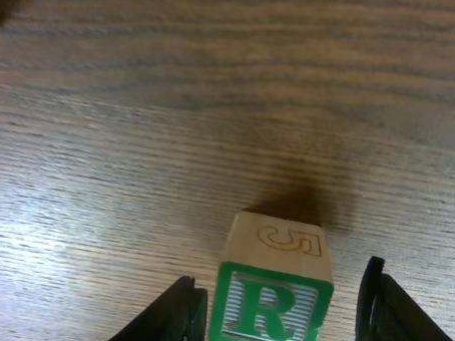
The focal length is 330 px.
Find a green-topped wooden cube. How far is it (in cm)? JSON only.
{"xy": [274, 289], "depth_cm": 8.5}
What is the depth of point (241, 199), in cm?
11.1
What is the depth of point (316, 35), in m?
0.09
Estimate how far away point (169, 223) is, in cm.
11.6
